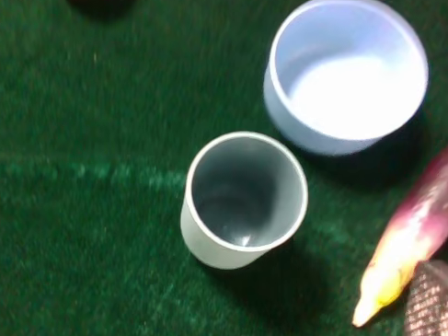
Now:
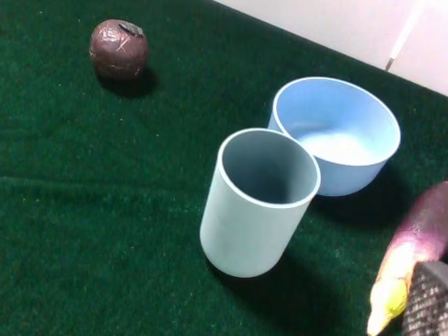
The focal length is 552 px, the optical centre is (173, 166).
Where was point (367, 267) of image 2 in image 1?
[364, 240]
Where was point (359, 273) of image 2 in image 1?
[354, 248]
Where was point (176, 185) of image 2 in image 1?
[158, 147]
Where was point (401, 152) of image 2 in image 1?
hidden
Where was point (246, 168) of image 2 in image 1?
[229, 160]
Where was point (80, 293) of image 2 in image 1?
[57, 291]
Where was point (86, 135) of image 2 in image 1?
[54, 84]
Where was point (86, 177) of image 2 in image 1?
[57, 144]
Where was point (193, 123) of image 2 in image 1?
[180, 55]
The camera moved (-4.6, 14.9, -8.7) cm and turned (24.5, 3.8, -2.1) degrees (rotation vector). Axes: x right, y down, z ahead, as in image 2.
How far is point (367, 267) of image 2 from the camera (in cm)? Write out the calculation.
Same point in image 1: (364, 240)
Lens distortion: small
Corrected for the turn = (364, 240) rotated by (-24.5, -3.8, 2.1) degrees = (344, 516)
Parallax in y = 516 − 267 = 249 px
Pixels from centre = 516 − 166 = 350 px
Depth = (focal length × move down − pixels from centre × move ahead) ÷ parallax = (552 × 14.9 − 350 × (-8.7)) ÷ 249 = (8224.8 − (-3045)) ÷ 249 = 11269.8 ÷ 249 = 45.3 cm
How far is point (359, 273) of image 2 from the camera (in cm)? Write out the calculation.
Same point in image 1: (354, 248)
Lens distortion: small
Corrected for the turn = (354, 248) rotated by (-24.5, -3.8, 2.1) degrees = (334, 526)
Parallax in y = 526 − 273 = 253 px
Pixels from centre = 526 − 166 = 360 px
Depth = (focal length × move down − pixels from centre × move ahead) ÷ parallax = (552 × 14.9 − 360 × (-8.7)) ÷ 253 = (8224.8 − (-3132)) ÷ 253 = 11356.8 ÷ 253 = 44.9 cm
